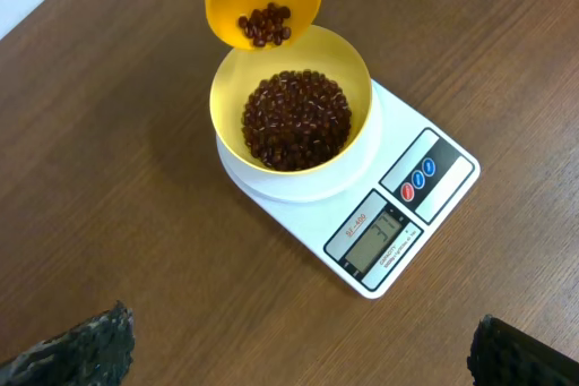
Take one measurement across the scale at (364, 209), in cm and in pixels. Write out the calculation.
Physical size ~ 15.1 cm
Edge pixels: (288, 230), (399, 99)
Size in pixels = sqrt((399 - 288)**2 + (230 - 99)**2) = 172 px
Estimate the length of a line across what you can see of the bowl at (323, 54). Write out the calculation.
Physical size ~ 11.9 cm
Edge pixels: (215, 128), (370, 81)
Size in pixels = sqrt((370 - 215)**2 + (128 - 81)**2) = 162 px
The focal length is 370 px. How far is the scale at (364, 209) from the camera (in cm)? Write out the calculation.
Depth = focal length * physical size / size in pixels = 370 * 15.1 / 172 = 32.5 cm
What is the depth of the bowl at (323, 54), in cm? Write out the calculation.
Depth = focal length * physical size / size in pixels = 370 * 11.9 / 162 = 27.2 cm
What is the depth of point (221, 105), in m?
0.281
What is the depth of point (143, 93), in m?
0.376
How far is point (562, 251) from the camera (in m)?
0.310
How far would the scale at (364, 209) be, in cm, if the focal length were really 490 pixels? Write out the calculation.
Depth = focal length * physical size / size in pixels = 490 * 15.1 / 172 = 43.0 cm
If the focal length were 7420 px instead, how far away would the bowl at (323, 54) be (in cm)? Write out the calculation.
Depth = focal length * physical size / size in pixels = 7420 * 11.9 / 162 = 545.0 cm
